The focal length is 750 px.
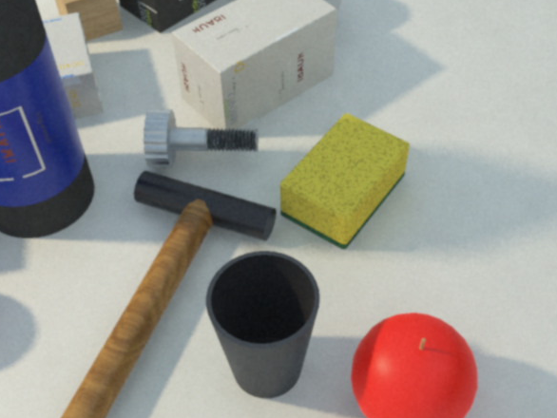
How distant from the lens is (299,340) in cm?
43.9

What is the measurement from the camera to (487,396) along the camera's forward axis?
19.77 inches

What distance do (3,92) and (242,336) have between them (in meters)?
0.222

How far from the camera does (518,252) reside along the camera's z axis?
0.575 metres

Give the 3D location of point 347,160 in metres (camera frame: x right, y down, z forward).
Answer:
(0.054, -0.038, 0.583)

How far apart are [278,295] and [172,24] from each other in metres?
0.365

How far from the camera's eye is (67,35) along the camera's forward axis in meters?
0.668

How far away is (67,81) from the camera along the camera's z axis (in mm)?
637

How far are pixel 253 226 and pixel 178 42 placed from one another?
0.574 ft

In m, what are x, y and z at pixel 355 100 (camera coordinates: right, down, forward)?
(0.071, -0.100, 0.682)

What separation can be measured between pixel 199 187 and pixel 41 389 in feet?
0.608

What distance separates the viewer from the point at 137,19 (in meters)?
0.758

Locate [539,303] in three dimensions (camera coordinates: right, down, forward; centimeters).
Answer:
(19.3, 7.0, 54.6)

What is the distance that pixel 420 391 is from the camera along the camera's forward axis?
43.4cm

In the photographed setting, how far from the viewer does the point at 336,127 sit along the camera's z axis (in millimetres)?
605

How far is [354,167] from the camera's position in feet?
1.897
